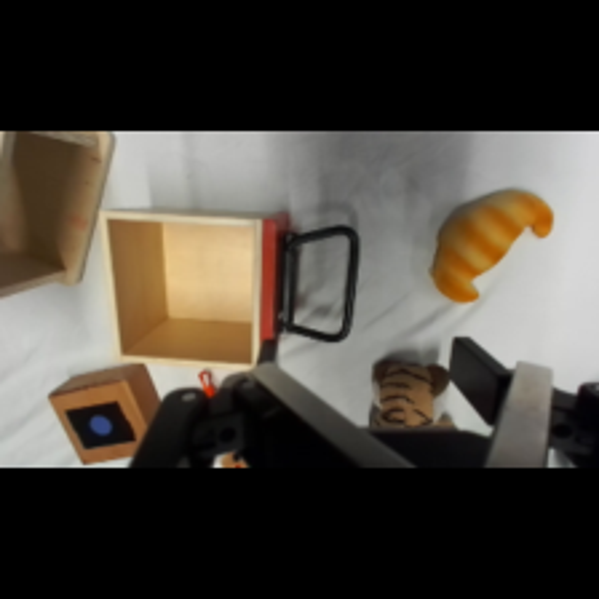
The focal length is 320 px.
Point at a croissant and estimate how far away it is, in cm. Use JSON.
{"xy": [477, 236], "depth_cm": 25.5}
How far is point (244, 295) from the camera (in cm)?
32.4
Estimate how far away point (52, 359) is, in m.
0.35
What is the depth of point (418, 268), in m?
0.31
